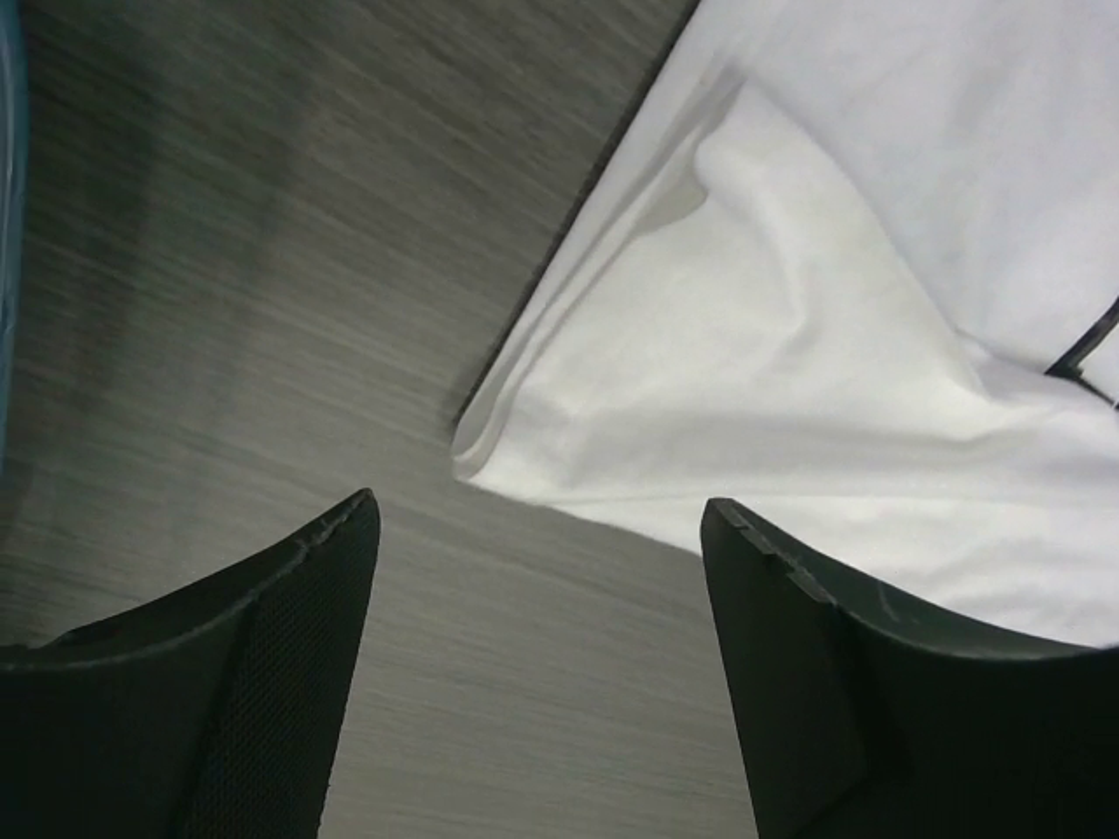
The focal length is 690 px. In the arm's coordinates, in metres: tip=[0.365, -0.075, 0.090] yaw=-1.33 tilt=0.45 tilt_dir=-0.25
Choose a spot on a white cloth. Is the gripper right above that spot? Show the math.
White cloth: pixel (836, 249)
Going straight down, the gripper lands at: (493, 370)
Gap right in the picture ≈ 0.111 m
Gap up in the picture ≈ 0.033 m
Picture right, in the arm's axes = (cos(yaw), sin(yaw)) = (cos(-1.33), sin(-1.33)) = (0.238, -0.971)
Picture up, in the arm's axes = (-sin(yaw), cos(yaw)) = (0.971, 0.238)
Move = gap right * picture right + gap up * picture up = 0.111 * (0.238, -0.971) + 0.033 * (0.971, 0.238) = (0.058, -0.100) m
Goal = tip + move = (0.365, -0.075) + (0.058, -0.100) = (0.423, -0.175) m
Length of the move = sqrt(0.058^2 + (-0.100)^2) = 0.116 m
Lined up (within 0.02 m)? 0.116 >= 0.02, so no
